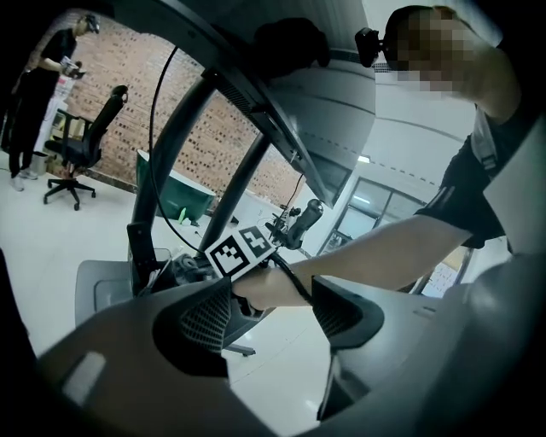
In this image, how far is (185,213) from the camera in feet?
5.268

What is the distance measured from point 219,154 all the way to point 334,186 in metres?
2.163

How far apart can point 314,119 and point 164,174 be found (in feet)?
1.034

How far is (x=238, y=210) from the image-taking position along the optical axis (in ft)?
8.454

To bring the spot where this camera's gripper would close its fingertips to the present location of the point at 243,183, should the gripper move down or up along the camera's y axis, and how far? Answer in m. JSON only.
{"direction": "up", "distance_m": 0.147}

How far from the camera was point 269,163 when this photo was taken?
2.785m

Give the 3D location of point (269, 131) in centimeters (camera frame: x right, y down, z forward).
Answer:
(-0.8, -15.3, 20.4)

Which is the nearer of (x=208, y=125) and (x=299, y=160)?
(x=299, y=160)

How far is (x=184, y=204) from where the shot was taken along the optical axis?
1.533m

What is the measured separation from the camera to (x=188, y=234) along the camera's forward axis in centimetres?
144.5

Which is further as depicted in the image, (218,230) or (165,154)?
(218,230)

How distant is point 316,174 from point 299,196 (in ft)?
11.682

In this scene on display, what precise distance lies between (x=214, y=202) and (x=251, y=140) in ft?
4.637

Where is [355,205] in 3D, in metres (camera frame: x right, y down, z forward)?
(2.171, -0.315, 3.099)

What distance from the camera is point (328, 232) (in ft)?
10.606

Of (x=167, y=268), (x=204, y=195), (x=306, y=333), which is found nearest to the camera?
(x=167, y=268)

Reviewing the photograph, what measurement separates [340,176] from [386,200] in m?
3.329

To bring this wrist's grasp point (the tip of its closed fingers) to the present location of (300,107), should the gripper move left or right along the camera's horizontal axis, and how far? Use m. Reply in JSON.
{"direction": "right", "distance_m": 0.039}

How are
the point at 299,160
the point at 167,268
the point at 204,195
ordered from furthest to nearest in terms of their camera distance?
the point at 204,195
the point at 299,160
the point at 167,268

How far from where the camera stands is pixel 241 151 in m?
2.260

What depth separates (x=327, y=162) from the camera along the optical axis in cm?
36.3

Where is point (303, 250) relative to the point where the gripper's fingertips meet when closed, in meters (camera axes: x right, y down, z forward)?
(0.803, 0.873, 3.337)

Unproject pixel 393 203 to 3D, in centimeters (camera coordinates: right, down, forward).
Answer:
(299.8, -33.8, 253.3)

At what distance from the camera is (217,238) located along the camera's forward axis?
384 mm

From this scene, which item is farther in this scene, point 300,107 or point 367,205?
point 367,205

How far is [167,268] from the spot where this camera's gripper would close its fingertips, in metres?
0.198

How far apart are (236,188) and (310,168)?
0.206m
